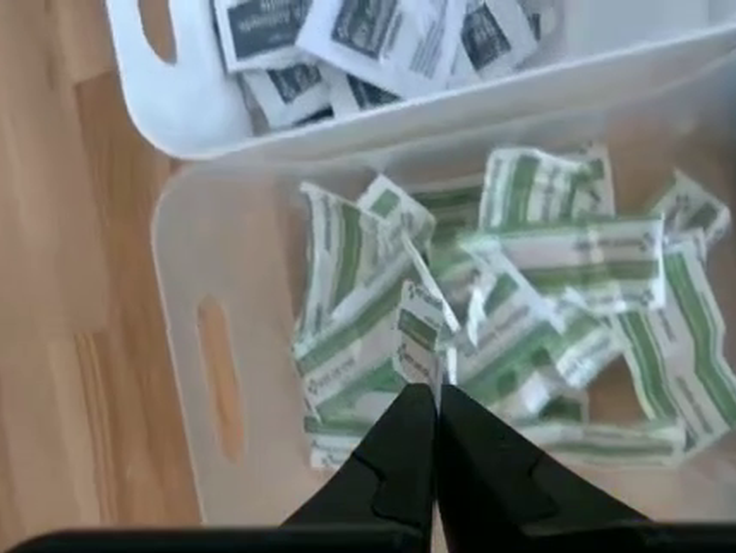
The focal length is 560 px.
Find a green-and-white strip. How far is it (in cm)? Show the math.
Position in the image: (592, 258)
Endpoints: (523, 272), (661, 262)
Size in pixels = √((661 − 523)² + (272 − 262)²) = 138 px
Physical size ≈ 4.7 cm
Depth = focal length × physical size / size in pixels = 560 × 4.7 / 138 = 19.1 cm
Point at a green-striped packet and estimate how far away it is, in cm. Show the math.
Position in the image: (688, 387)
Endpoints: (632, 369), (722, 335)
Size in pixels = √((722 − 632)² + (369 − 335)²) = 96 px
Physical size ≈ 3.2 cm
Depth = focal length × physical size / size in pixels = 560 × 3.2 / 96 = 18.7 cm
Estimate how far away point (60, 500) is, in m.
0.28
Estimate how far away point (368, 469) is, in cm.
6.9
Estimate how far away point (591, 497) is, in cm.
6.3
